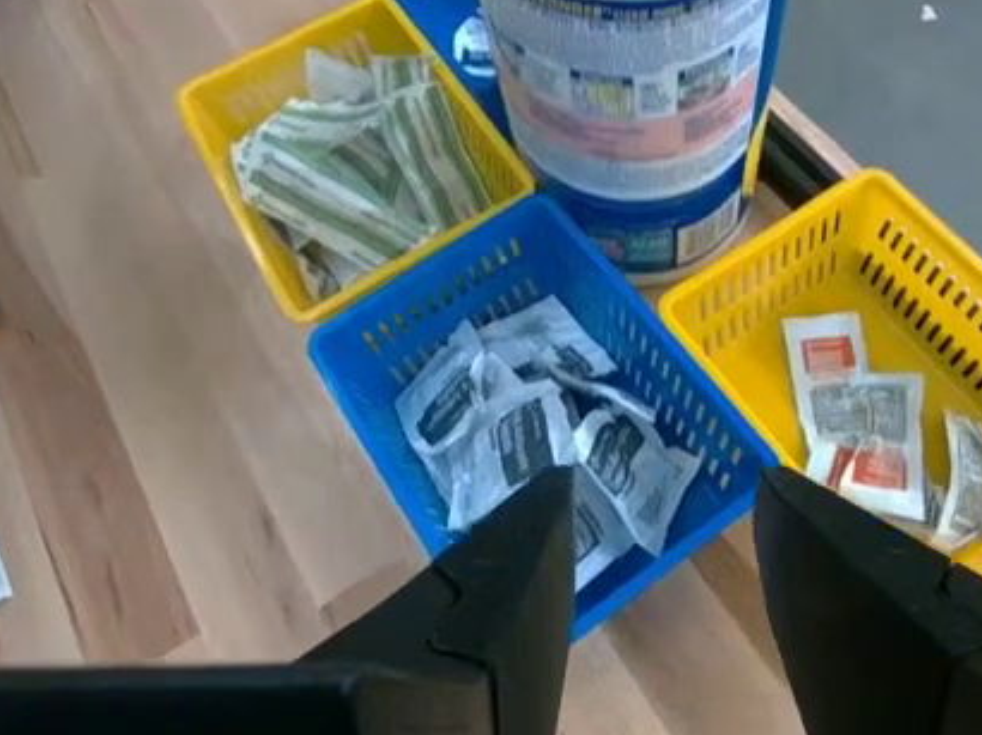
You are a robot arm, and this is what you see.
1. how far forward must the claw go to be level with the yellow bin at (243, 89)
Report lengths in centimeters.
Roughly 29.7 cm ahead of the tips.
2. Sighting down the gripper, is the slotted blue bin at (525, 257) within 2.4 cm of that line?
no
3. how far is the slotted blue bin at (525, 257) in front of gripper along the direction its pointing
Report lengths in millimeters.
Roughly 231 mm ahead of the tips.
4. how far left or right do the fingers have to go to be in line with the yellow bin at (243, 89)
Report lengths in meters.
Approximately 0.184 m left.
